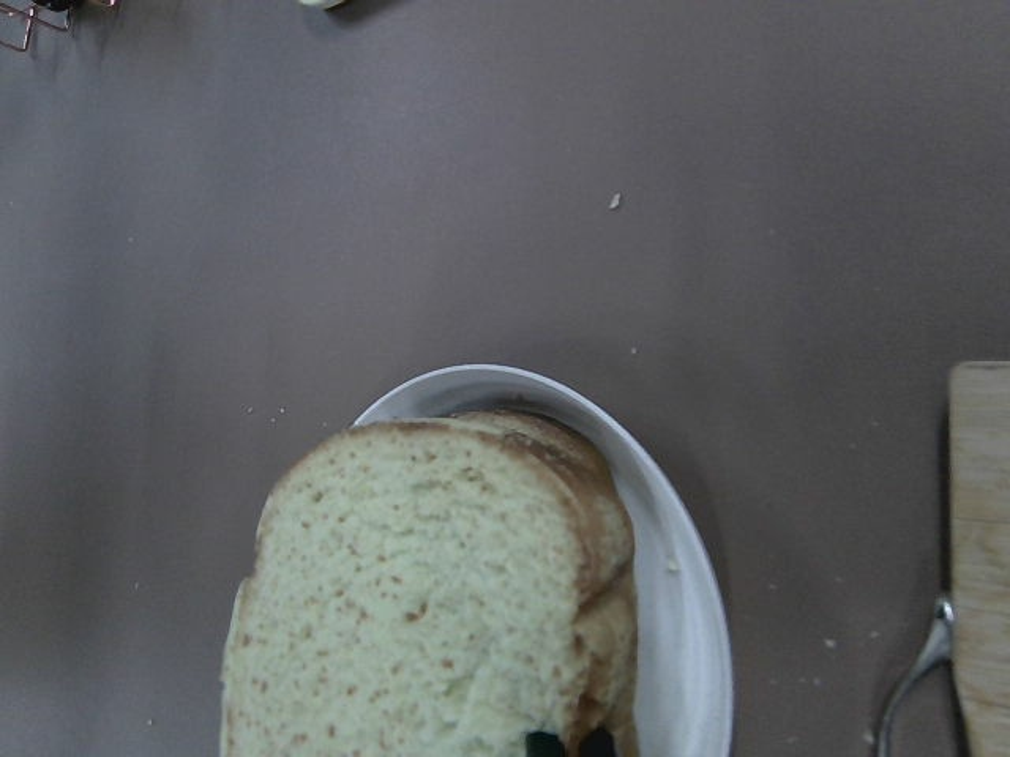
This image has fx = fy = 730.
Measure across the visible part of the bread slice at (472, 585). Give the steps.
Actual size ≈ 9.8 cm
Opposite edges: (242, 585), (632, 585)
Size in pixels = 632 − 242 = 390 px
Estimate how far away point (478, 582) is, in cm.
15.6
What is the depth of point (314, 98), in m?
0.405
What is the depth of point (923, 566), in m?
0.210
